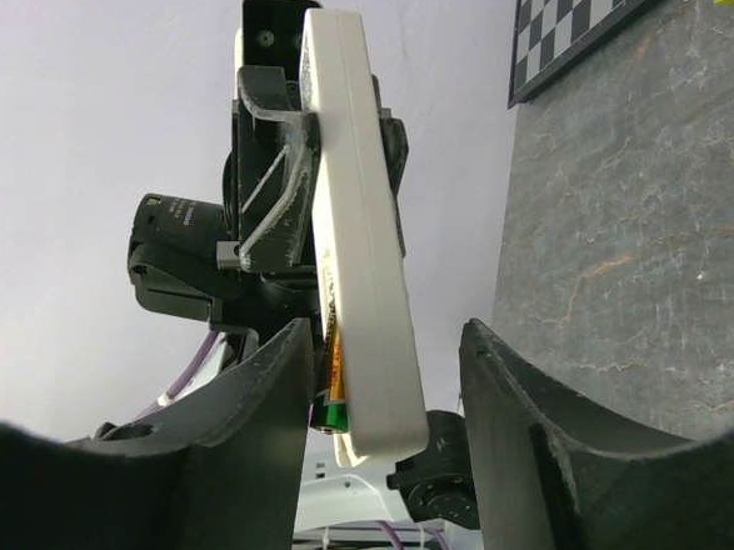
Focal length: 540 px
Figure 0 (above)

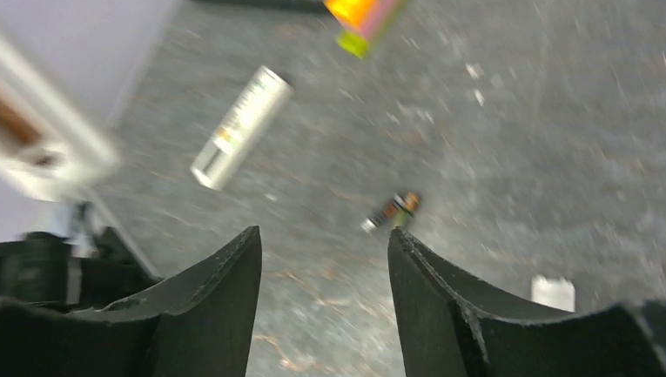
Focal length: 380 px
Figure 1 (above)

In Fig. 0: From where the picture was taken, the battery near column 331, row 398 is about 13.6 cm away.
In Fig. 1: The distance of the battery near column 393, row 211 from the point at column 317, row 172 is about 9.2 cm.
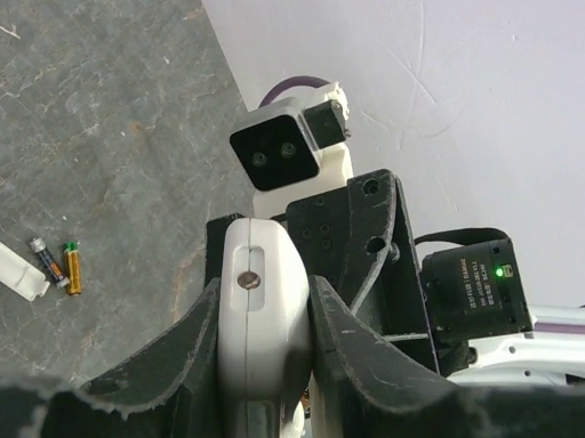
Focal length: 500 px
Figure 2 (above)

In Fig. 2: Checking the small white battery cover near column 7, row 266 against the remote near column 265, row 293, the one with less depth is the remote.
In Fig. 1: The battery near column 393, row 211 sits 32.0 cm from the camera.
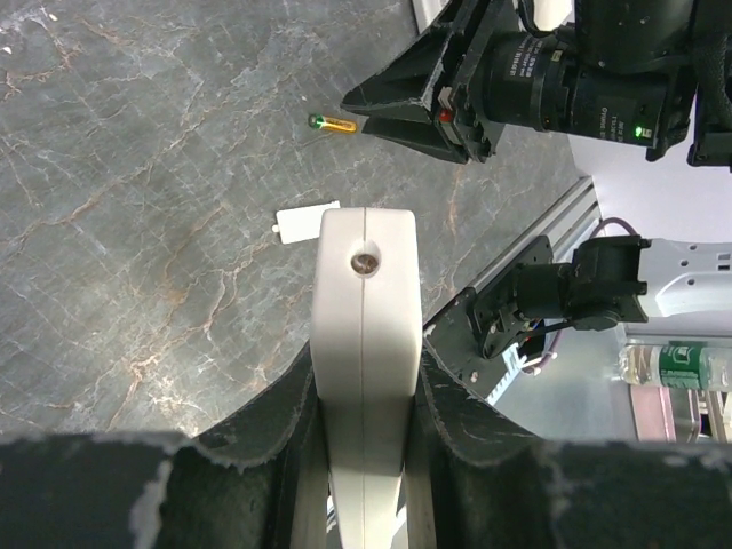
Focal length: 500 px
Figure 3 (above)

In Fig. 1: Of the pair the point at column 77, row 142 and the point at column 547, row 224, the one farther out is the point at column 547, row 224.
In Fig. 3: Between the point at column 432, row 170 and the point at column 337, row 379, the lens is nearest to the point at column 337, row 379.
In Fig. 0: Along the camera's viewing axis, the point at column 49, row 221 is 70.9 cm out.
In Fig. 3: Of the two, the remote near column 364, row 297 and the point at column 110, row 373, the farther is the point at column 110, row 373.
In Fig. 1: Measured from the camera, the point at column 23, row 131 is 16.3 cm away.
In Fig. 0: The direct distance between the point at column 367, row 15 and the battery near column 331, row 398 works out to 68.5 cm.
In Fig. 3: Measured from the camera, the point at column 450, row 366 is 48.3 cm away.
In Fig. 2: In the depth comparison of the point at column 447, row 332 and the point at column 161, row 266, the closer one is the point at column 447, row 332.
